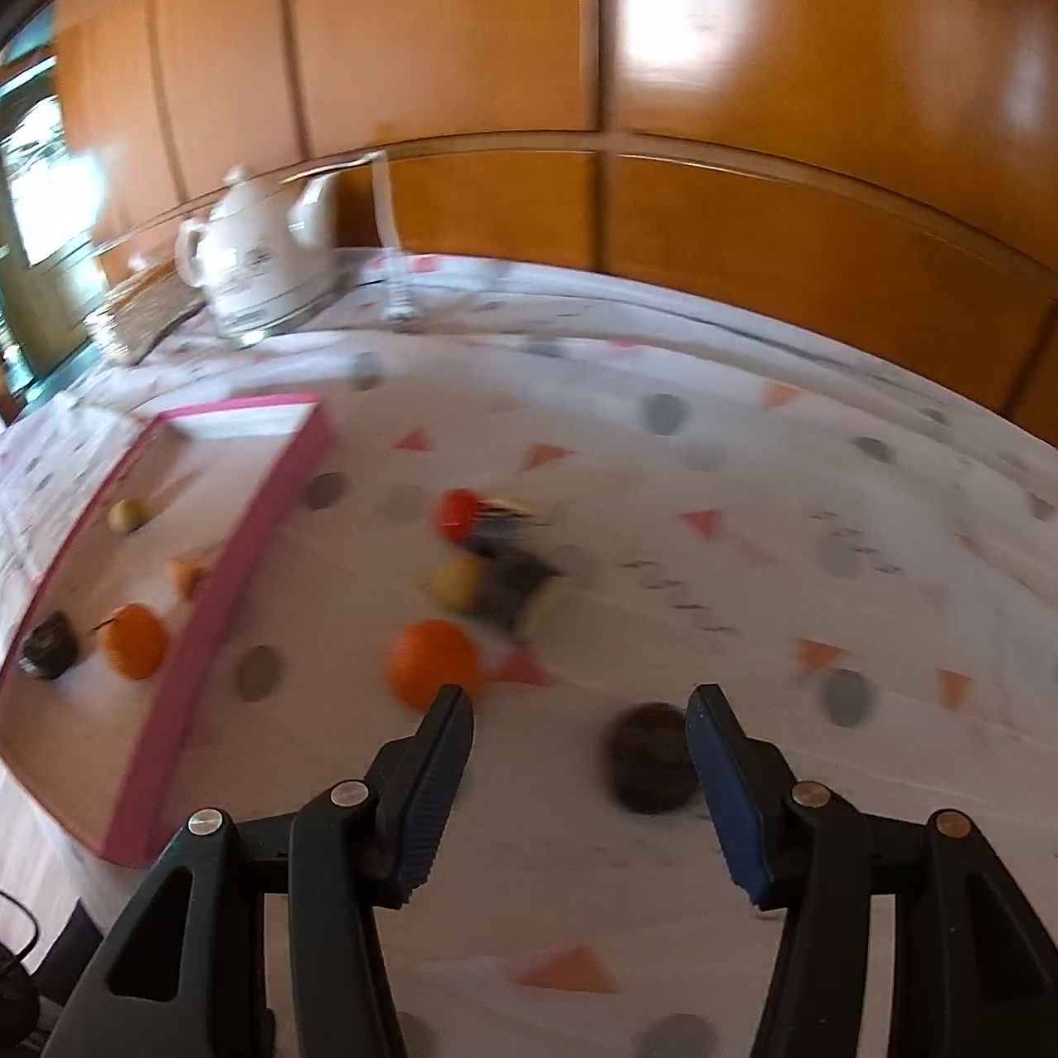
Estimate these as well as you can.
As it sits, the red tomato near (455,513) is 2.1cm tall.
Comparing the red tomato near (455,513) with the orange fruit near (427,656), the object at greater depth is the red tomato.
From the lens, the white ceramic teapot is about 36.1cm away.
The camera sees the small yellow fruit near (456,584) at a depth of 22.5cm.
